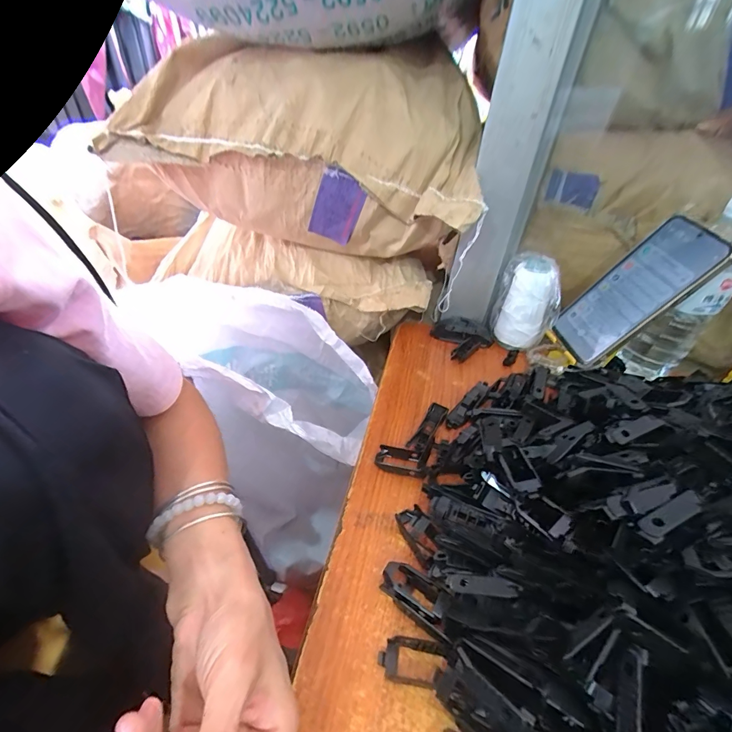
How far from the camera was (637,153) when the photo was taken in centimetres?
48.5

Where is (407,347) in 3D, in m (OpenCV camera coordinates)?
(0.054, -0.023, 0.497)

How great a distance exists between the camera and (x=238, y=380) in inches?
17.34

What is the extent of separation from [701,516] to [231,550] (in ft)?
0.920

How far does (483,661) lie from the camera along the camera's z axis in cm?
21.3

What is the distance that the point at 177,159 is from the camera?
0.446m

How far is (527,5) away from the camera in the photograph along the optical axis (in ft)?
1.137

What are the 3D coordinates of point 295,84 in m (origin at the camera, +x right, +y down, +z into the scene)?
(-0.077, -0.308, 0.426)

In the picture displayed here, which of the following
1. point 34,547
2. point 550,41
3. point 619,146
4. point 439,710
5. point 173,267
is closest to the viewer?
point 34,547

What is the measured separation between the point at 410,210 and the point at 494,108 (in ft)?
0.456

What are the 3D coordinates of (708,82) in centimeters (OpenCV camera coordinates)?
(36.6, -30.3, 41.5)

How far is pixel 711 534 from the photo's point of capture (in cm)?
21.5

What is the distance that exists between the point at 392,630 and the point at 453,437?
0.588ft

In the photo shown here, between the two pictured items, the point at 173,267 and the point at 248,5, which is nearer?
the point at 248,5

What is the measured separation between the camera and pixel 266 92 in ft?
1.423

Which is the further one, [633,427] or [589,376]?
[589,376]

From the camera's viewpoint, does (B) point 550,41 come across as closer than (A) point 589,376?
Yes

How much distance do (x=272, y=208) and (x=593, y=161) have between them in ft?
1.413

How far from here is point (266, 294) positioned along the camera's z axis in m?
0.500

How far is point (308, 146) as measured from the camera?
435 mm

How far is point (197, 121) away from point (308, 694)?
21.63 inches

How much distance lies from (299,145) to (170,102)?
17.3 centimetres

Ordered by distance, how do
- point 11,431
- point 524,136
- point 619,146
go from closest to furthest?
point 11,431 → point 524,136 → point 619,146
